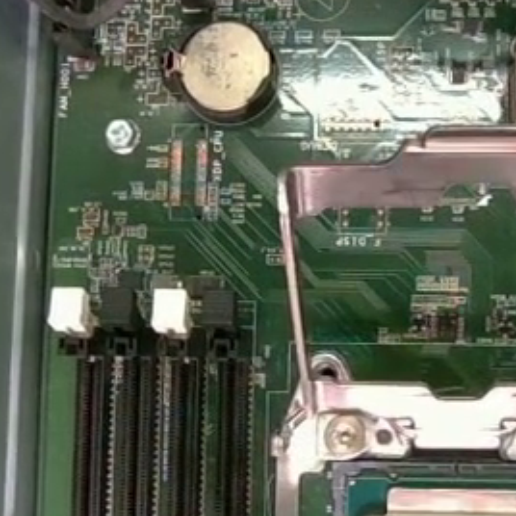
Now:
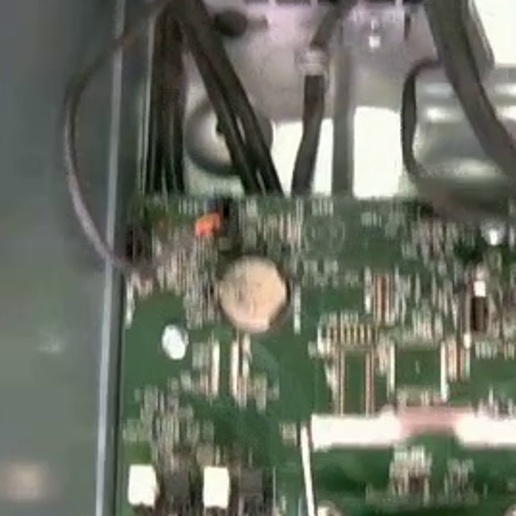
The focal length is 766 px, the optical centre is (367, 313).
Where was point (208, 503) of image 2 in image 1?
[161, 334]
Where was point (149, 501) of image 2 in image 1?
[78, 330]
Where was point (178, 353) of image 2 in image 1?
[125, 150]
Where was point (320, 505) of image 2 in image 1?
[315, 349]
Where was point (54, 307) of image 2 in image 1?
out of view
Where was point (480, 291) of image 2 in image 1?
out of view
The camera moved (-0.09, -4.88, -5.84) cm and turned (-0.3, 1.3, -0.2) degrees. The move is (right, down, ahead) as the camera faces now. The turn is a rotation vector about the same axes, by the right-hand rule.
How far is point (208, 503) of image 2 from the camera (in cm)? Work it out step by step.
Match in image 1: (161, 334)
Lens distortion: small
Corrected for the turn = (161, 334) rotated by (0.3, -1.3, 0.2) degrees = (142, 329)
Parallax in y = 329 - 503 = -174 px
Pixels from centre = 329 - 313 = 16 px
Depth = (focal length * move down - pixels from centre * move ahead) / parallax = (766 * (-4.88) - 16 * (-5.84)) / (-174) = (-3738.08 - (-93.44)) / (-174) = -3644.64 / (-174) = 20.9 cm
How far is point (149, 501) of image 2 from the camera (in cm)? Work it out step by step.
Match in image 1: (78, 330)
Lens distortion: small
Corrected for the turn = (78, 330) rotated by (0.3, -1.3, 0.2) degrees = (58, 325)
Parallax in y = 325 - 501 = -176 px
Pixels from centre = 325 - 313 = 12 px
Depth = (focal length * move down - pixels from centre * move ahead) / parallax = (766 * (-4.88) - 12 * (-5.84)) / (-176) = (-3738.08 - (-70.08)) / (-176) = -3668 / (-176) = 20.8 cm
